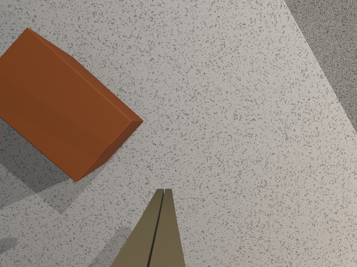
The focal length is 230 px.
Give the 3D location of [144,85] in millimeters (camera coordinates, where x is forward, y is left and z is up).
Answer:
(261, 38, 54)

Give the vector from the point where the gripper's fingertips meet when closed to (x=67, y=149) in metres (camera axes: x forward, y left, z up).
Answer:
(0.009, 0.076, 0.032)

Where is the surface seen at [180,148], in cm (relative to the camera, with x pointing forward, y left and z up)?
(26.7, -0.2, -1.7)

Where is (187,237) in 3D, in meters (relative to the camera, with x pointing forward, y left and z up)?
(0.273, -0.010, -0.124)

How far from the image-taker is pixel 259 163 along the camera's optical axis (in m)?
0.271

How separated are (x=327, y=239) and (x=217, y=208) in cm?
14.1

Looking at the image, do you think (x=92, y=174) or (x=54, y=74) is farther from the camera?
(x=92, y=174)

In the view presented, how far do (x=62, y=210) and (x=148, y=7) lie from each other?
0.251m

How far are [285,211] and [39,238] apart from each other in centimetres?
29.1

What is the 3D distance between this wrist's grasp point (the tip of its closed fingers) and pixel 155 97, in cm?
12.7

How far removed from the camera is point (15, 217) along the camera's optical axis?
264 mm

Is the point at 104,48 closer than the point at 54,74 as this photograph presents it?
No

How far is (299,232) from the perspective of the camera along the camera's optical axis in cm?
27.8

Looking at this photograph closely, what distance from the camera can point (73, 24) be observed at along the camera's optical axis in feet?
0.835

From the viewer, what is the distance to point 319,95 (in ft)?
0.884

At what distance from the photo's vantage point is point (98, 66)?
0.847ft

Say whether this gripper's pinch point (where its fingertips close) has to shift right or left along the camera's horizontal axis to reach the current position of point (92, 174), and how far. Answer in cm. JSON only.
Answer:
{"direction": "left", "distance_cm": 8.8}

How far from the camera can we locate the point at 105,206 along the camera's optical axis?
26.7 cm

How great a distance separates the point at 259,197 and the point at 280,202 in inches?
1.00

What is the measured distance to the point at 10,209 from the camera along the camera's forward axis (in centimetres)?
26.3

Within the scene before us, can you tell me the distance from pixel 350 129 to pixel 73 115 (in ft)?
0.987

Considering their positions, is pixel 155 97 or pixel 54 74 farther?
pixel 155 97

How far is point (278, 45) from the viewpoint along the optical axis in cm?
26.4

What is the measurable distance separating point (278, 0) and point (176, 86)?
152mm
